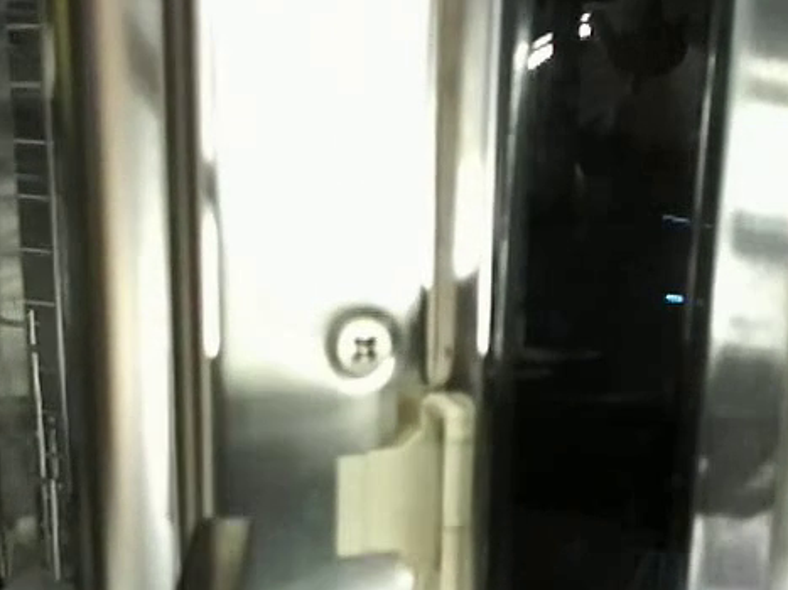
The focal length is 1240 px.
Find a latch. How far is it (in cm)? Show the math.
Position in the image: (405, 484)
Edges: (336, 510), (471, 511)
Size in pixels = √((471 - 336)² + (511 - 510)²) = 135 px
Physical size ≈ 2.0 cm
Distance from the camera = focal length × physical size / size in pixels = 1240 × 2.0 / 135 = 18.4 cm
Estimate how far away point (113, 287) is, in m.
0.177
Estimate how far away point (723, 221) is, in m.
0.165
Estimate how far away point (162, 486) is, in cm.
18.0
